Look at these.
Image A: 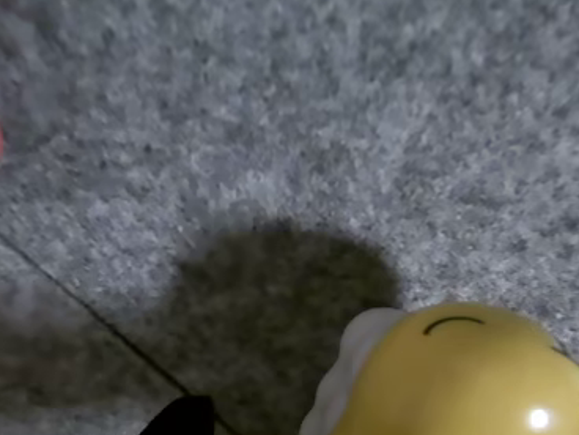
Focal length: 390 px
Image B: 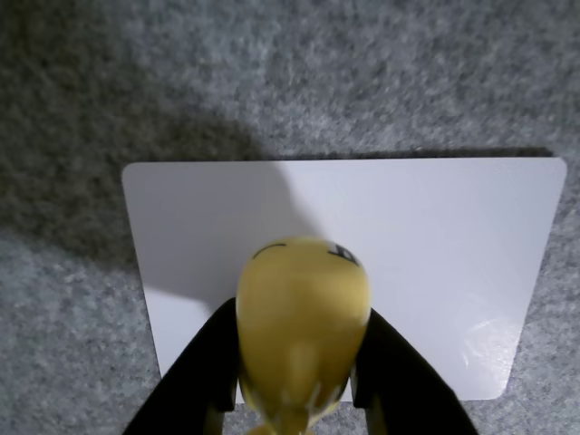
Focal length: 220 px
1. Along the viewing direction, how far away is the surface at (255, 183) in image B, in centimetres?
about 11.6 cm
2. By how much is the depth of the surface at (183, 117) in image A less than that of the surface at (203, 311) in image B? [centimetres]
4.6 cm
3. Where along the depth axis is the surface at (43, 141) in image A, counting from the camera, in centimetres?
about 9.2 cm
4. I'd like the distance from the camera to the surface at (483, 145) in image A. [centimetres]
about 9.9 cm
